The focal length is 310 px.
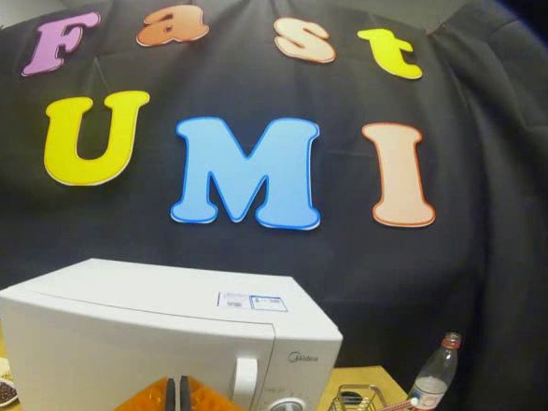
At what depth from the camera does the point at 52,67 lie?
0.707 metres

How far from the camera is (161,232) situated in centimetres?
67.5

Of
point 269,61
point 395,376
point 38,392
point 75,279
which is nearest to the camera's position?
point 38,392

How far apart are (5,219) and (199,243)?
562mm

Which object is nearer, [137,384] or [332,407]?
[137,384]

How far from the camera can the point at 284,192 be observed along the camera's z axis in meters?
0.704

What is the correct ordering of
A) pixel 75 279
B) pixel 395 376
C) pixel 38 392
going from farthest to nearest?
pixel 395 376 → pixel 75 279 → pixel 38 392

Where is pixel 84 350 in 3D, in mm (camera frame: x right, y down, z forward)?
(-189, 170, 235)

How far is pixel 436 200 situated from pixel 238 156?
50.5 cm

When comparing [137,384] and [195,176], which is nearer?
[137,384]

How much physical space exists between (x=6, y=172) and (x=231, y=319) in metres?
0.817

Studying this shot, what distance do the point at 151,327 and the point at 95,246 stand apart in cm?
51.4

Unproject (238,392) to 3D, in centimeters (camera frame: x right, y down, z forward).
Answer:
(-2.2, 19.8, 23.5)

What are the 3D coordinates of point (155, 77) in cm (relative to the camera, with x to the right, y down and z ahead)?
(-29.4, -42.6, 74.8)

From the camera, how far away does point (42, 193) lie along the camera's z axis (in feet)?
2.097

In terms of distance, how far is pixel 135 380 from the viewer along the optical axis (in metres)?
0.240

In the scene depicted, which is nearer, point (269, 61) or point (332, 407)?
point (332, 407)

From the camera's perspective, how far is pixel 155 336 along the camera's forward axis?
0.806 ft

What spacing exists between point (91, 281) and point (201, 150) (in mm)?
461

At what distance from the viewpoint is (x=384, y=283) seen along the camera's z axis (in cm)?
64.9

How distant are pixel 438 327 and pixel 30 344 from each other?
81.7 centimetres

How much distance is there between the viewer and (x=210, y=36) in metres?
0.791

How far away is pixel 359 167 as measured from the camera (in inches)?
28.34
